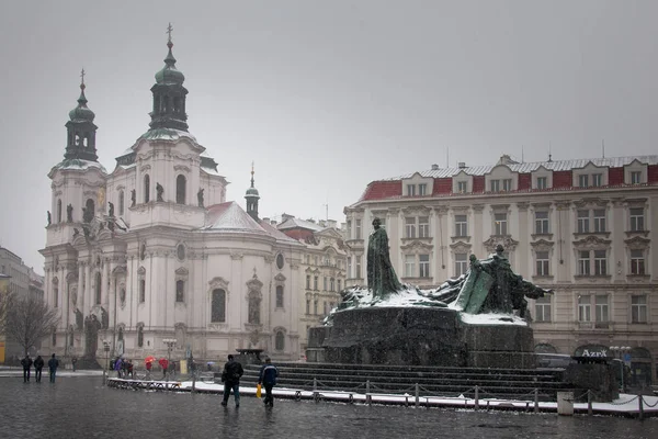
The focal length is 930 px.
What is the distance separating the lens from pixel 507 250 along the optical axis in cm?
5575

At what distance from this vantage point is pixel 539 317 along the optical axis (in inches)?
2136

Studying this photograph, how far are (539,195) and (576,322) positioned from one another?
25.4 feet

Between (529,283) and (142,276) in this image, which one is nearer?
(529,283)

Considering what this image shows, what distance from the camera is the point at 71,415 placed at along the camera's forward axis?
21391 millimetres

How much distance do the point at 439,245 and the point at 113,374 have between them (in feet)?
68.6

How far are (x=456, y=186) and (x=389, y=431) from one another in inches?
1614

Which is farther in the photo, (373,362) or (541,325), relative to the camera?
(541,325)

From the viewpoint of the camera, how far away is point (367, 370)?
2831 centimetres

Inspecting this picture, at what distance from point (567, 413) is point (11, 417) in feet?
42.2

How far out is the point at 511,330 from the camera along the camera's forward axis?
2878 cm

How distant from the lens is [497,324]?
28.8m

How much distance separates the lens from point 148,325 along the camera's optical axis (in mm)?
74312

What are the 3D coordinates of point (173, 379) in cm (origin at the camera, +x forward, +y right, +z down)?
(4819, -805, 828)

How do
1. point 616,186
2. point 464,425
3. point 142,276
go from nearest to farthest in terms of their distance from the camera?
1. point 464,425
2. point 616,186
3. point 142,276

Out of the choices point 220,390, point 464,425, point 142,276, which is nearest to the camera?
point 464,425

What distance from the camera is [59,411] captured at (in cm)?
2286

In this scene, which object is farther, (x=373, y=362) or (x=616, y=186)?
(x=616, y=186)

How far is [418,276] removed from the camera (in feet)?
190

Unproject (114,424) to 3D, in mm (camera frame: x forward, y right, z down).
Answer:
(19156, -4421, 4218)

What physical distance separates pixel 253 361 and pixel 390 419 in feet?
50.3

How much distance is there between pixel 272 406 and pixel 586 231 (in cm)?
3511

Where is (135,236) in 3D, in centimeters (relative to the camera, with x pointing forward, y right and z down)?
(7744, -1614, 142)
